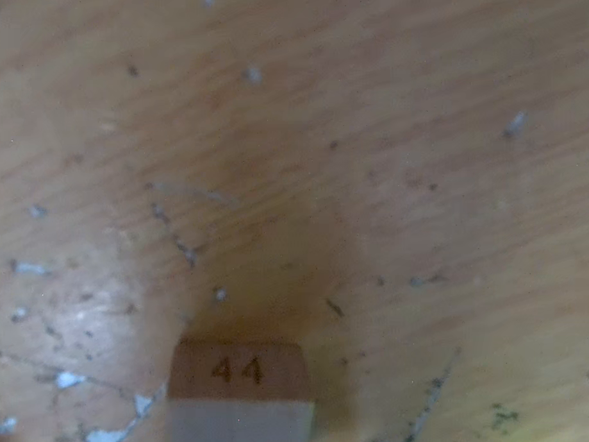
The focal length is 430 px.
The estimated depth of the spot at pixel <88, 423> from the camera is 78 mm.
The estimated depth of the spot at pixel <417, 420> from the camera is 89 mm.
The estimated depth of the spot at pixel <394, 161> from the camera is 70 mm.
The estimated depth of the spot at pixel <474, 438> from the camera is 93 mm.
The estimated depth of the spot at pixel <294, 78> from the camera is 63 mm.
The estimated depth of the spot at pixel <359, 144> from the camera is 68 mm.
